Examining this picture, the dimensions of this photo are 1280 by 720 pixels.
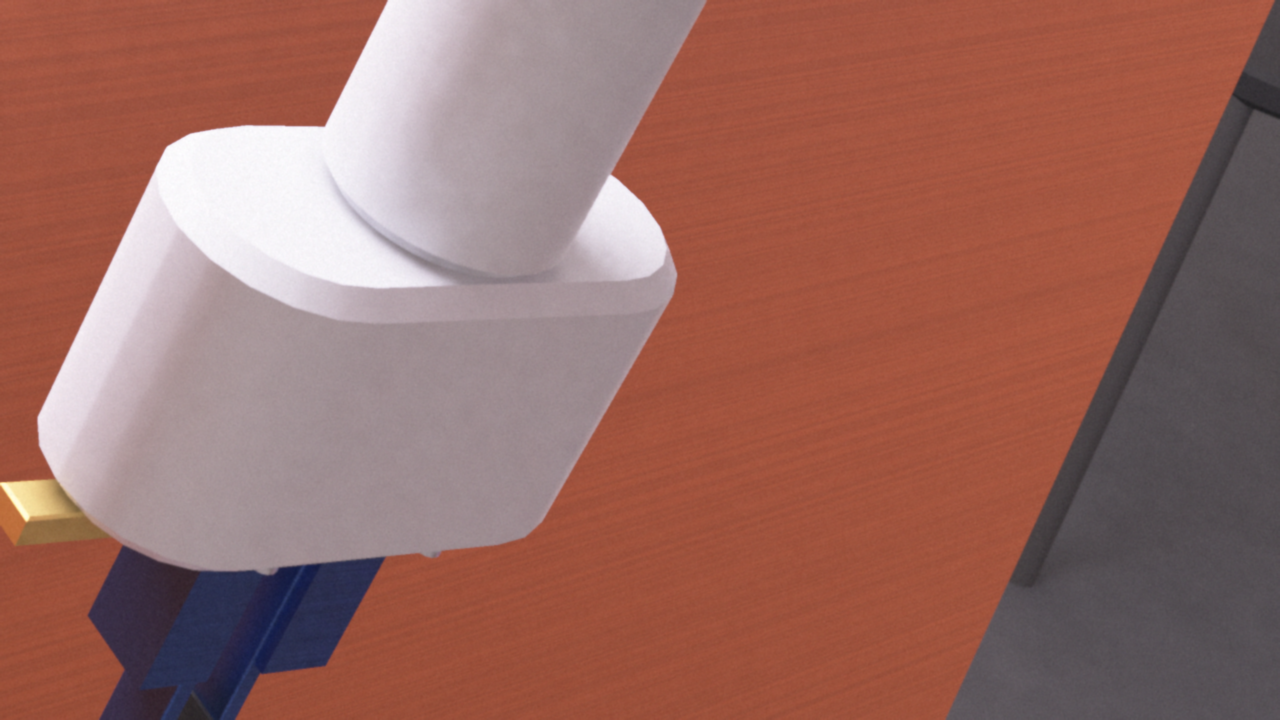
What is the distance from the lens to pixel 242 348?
49.6 centimetres

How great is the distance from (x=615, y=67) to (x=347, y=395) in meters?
0.063

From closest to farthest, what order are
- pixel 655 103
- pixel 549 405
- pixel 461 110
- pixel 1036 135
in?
pixel 461 110 → pixel 549 405 → pixel 655 103 → pixel 1036 135

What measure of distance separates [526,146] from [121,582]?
0.361 feet

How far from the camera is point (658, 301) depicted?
54.2 centimetres

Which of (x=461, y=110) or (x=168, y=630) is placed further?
(x=168, y=630)

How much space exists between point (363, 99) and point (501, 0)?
0.032 m

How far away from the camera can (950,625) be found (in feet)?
3.541

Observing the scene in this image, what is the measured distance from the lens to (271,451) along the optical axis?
1.661 ft

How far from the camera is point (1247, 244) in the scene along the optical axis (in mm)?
3453

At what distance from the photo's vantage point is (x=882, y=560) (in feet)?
3.330

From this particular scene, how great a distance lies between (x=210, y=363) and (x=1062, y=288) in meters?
0.539

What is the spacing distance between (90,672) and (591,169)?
279 mm

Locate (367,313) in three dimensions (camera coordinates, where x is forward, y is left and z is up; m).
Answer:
(0.498, 0.039, 0.007)

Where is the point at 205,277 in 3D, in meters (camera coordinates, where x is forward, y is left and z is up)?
(0.493, 0.062, 0.012)

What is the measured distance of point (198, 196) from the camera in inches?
19.57

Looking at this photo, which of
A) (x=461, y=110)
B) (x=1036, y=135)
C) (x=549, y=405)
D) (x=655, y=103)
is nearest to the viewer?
(x=461, y=110)

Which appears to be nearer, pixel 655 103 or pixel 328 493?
pixel 328 493

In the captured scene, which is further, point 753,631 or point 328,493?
point 753,631

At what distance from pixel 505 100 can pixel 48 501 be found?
0.309 ft

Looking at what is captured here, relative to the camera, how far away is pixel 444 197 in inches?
19.81

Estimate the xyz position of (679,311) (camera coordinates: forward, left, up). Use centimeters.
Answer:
(84.7, -1.0, 1.2)

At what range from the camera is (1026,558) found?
8.730ft
